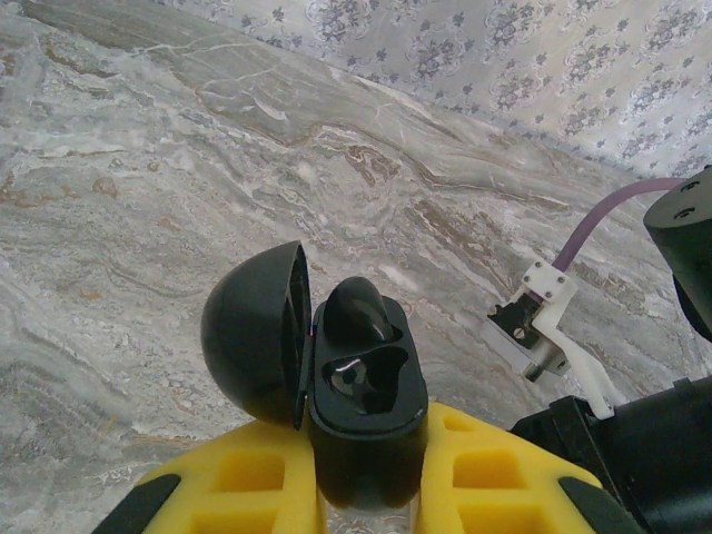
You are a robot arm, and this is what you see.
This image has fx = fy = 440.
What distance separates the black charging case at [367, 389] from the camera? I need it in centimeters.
7.8 cm.

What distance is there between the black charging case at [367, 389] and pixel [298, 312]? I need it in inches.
0.9 in.

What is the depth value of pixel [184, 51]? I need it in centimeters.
36.5 cm.

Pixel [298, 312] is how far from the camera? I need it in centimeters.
9.1 cm.

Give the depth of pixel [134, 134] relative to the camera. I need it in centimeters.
29.5 cm.

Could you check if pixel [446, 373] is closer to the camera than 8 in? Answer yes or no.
No.

